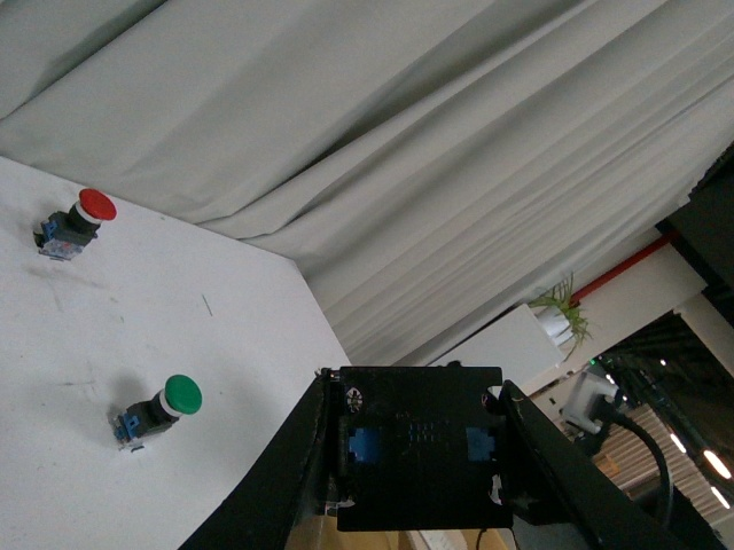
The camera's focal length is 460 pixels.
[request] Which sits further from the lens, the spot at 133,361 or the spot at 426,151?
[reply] the spot at 426,151
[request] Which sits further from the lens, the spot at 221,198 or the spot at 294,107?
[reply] the spot at 221,198
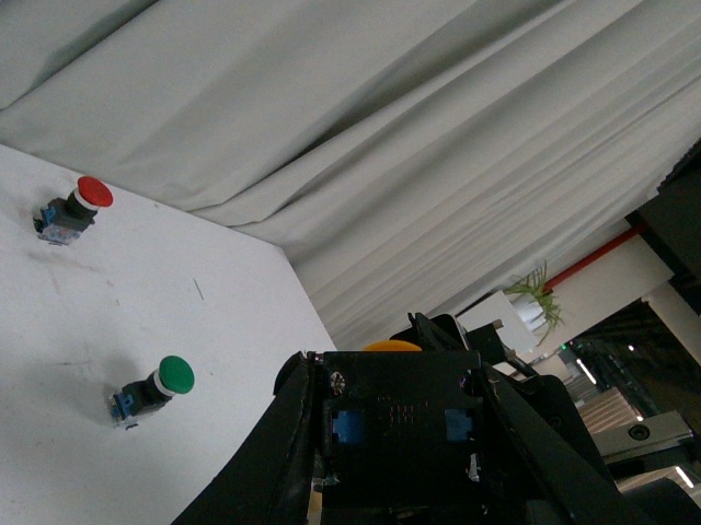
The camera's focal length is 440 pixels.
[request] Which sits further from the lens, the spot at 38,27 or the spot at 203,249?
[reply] the spot at 203,249
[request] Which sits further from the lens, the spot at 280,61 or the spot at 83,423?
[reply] the spot at 280,61
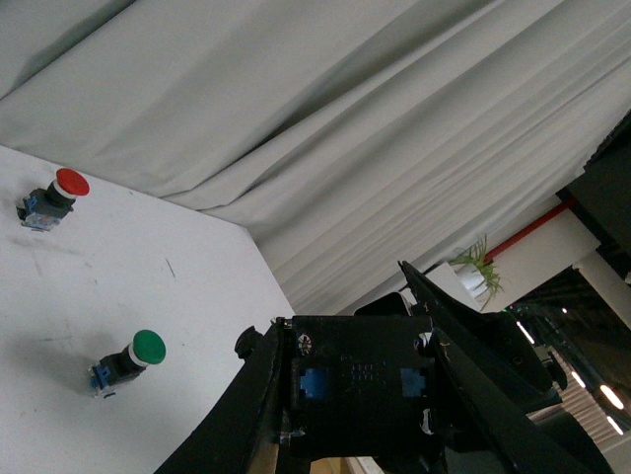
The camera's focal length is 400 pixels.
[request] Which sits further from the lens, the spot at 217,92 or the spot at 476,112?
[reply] the spot at 476,112
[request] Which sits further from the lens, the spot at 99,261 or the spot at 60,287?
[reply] the spot at 99,261
